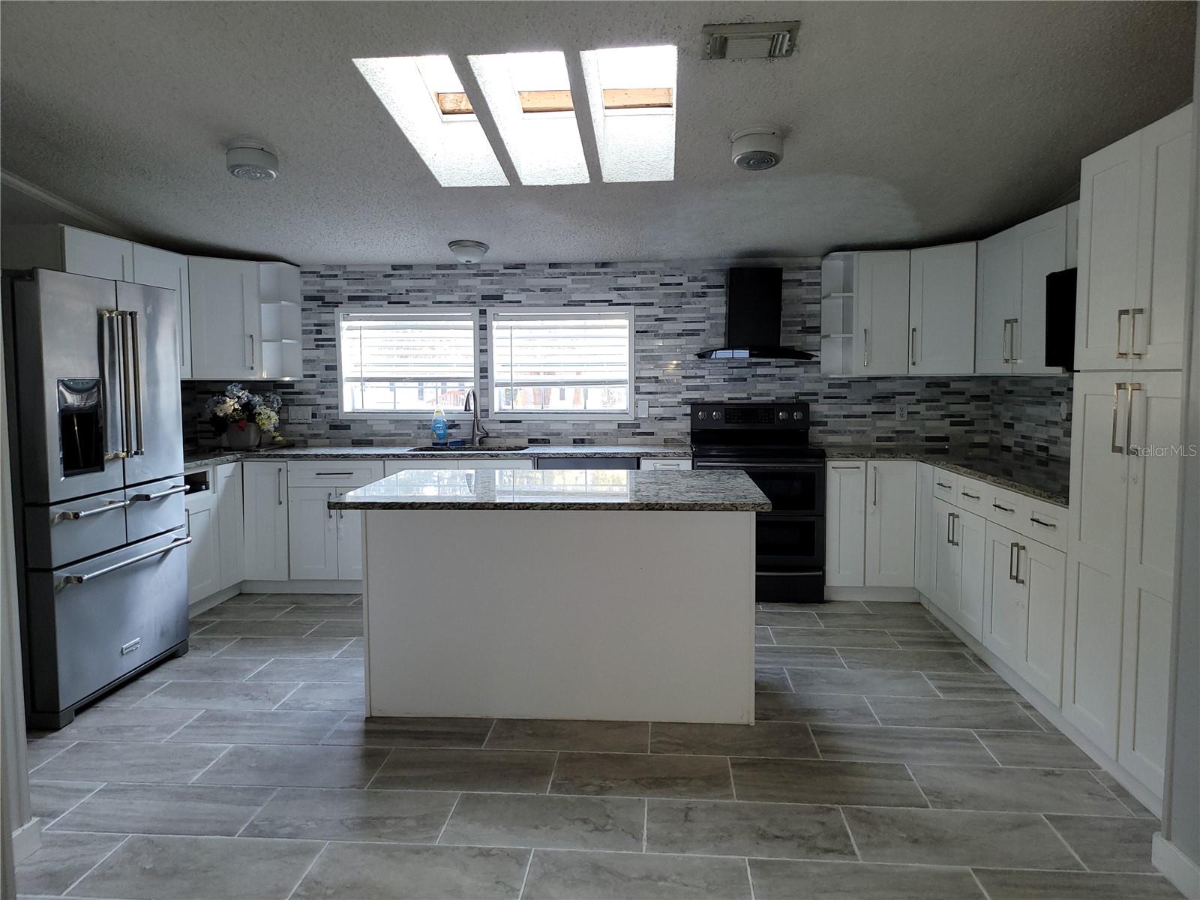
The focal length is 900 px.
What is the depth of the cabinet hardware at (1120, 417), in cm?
289.1
